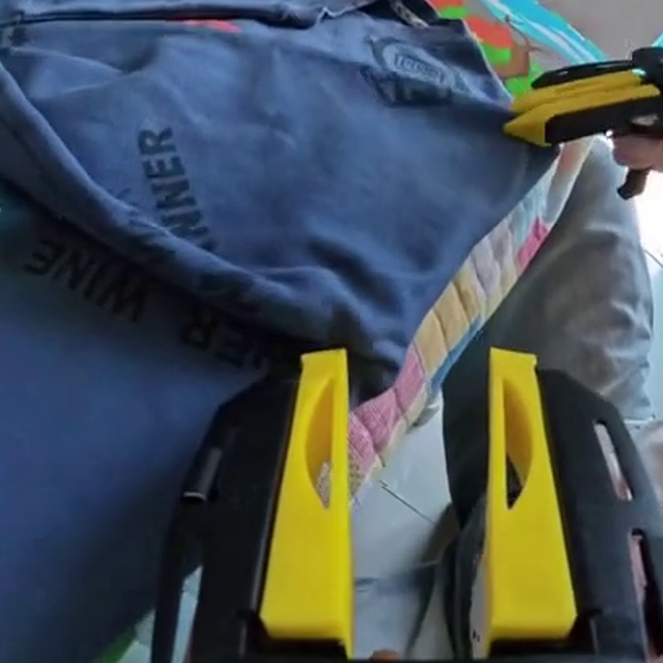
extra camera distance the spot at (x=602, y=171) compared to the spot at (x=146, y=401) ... 33.0 centimetres.
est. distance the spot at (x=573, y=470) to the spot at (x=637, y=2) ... 206.8 centimetres.
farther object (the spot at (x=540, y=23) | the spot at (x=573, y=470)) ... The spot at (x=540, y=23).
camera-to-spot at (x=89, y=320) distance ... 19.7 centimetres.
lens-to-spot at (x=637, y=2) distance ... 123.2 centimetres.
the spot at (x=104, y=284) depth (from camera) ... 20.7 centimetres.
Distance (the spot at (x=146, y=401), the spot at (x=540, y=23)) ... 90.0 centimetres.
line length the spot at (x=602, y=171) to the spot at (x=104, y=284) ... 58.7 centimetres.
